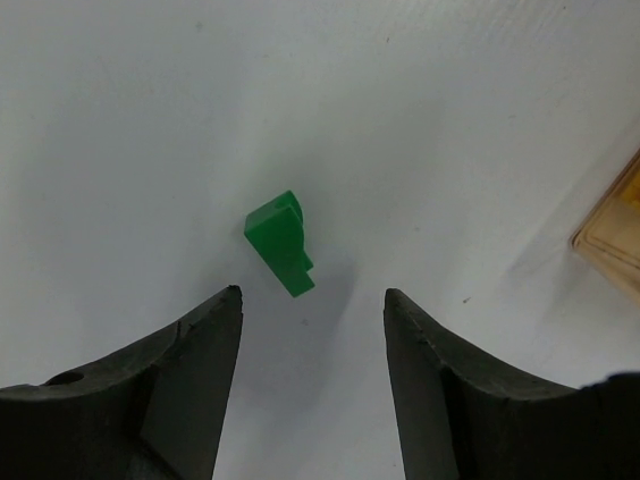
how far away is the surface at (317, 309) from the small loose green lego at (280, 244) ~4.3 centimeters
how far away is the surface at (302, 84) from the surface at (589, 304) ~15.5 centimeters
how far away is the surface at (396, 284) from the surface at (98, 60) ~13.3 centimeters
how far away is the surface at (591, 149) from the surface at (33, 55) ~19.2 centimeters
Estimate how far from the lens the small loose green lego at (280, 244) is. ~15.7 centimeters
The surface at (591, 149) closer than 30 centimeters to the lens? yes
